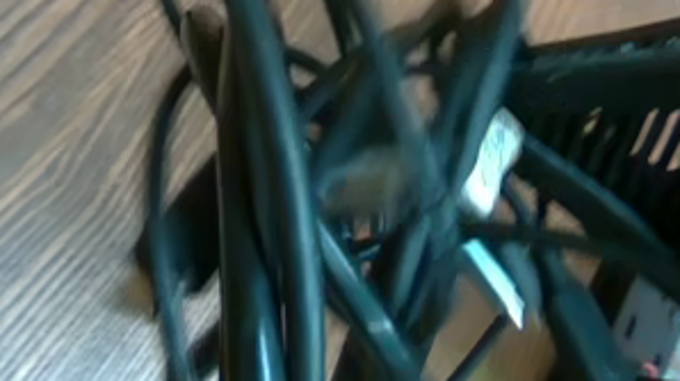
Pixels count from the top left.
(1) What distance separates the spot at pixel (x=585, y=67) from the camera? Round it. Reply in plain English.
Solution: From the lens, the spot at pixel (x=585, y=67) is about 7 inches away.
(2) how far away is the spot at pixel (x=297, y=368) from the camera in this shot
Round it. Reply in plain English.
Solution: The depth of the spot at pixel (x=297, y=368) is 3 inches.
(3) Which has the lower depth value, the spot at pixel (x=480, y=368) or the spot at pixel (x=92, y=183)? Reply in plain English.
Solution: Of the two, the spot at pixel (x=480, y=368) and the spot at pixel (x=92, y=183), the one nearest the camera is the spot at pixel (x=92, y=183).
